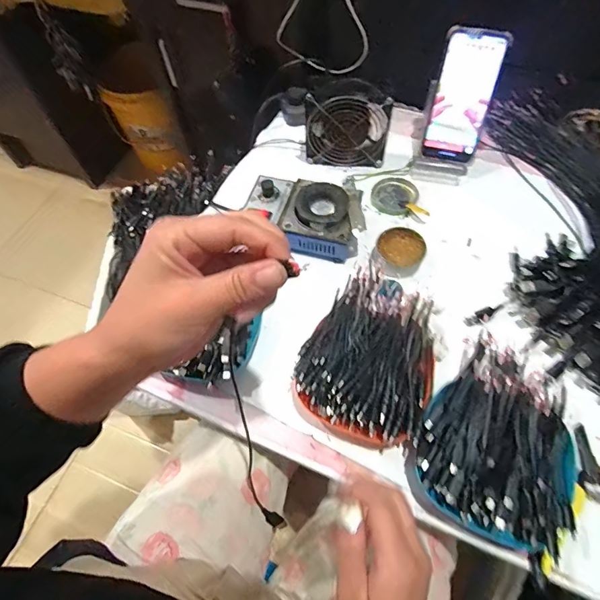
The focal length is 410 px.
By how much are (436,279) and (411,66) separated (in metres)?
0.36

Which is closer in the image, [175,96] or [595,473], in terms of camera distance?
[595,473]

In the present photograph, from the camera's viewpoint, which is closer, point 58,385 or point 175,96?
point 58,385

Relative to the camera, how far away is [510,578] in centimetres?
54.4

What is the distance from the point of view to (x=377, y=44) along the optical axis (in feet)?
2.04

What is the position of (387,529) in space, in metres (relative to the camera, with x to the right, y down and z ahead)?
(0.063, 0.165, 0.293)

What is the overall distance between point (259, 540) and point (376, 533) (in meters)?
0.25

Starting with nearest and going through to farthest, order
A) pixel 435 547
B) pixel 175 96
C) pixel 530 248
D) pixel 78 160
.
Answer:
pixel 435 547 < pixel 530 248 < pixel 175 96 < pixel 78 160

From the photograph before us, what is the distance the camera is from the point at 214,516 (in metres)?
0.45

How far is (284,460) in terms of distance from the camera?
47.6cm

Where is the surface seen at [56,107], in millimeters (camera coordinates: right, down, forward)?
(-749, -593, 1255)

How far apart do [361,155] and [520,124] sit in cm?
25.3

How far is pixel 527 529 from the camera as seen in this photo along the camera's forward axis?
1.153 feet

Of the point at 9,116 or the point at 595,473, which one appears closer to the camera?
the point at 595,473

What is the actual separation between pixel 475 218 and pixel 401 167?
0.451 ft

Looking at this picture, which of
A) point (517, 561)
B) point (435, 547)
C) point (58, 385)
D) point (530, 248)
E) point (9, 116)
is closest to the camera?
point (58, 385)

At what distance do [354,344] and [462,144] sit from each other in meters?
0.35

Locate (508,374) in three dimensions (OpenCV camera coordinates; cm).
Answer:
(20.8, 7.4, 40.6)

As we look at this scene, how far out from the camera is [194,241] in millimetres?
226

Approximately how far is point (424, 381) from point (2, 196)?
162.0 centimetres

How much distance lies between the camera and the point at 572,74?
1.895 feet

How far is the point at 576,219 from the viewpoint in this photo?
0.55m

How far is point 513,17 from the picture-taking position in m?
0.58
